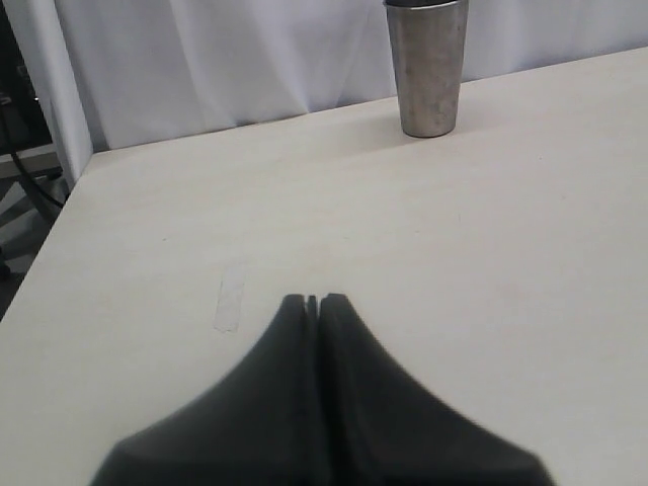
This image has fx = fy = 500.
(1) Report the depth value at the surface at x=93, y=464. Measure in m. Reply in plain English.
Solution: It's 0.291 metres away.
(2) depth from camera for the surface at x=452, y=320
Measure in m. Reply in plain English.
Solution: Looks like 0.338 metres.
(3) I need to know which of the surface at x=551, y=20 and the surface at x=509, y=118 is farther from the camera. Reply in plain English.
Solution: The surface at x=551, y=20.
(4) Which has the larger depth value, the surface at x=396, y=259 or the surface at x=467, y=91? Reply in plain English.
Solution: I'd go with the surface at x=467, y=91.
